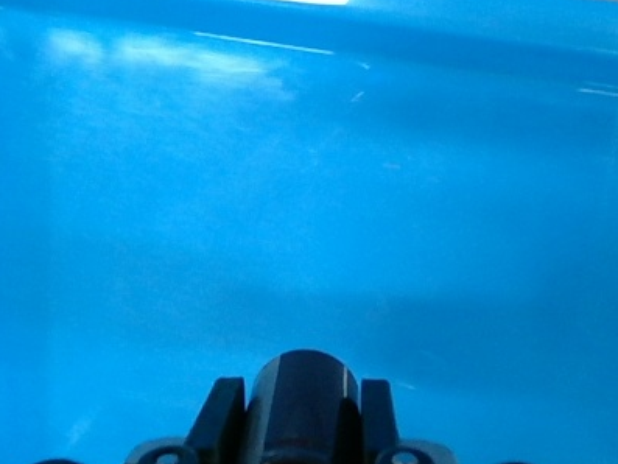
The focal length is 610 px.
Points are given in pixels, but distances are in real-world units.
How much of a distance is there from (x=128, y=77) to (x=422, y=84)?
10.0 cm

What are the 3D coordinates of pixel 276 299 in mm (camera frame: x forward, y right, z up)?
(224, -12, -25)

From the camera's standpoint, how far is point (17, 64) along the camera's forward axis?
0.211 metres

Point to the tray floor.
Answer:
(301, 139)

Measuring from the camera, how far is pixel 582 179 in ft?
0.646

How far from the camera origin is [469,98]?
0.194 meters

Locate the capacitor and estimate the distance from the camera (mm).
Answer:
(291, 450), 122 mm

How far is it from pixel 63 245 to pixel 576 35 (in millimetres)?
188

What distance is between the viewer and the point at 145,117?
211 mm

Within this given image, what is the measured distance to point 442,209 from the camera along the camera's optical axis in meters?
0.207

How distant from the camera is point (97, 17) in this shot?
202mm

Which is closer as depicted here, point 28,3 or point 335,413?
point 335,413

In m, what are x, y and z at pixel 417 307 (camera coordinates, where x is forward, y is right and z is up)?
(0.218, 0.040, -0.027)

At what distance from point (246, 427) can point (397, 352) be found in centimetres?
9.7

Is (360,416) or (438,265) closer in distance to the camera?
(360,416)

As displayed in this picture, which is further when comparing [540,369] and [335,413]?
[540,369]

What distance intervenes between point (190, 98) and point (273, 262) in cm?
6.4

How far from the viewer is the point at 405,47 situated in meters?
0.184

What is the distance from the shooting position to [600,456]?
225 mm
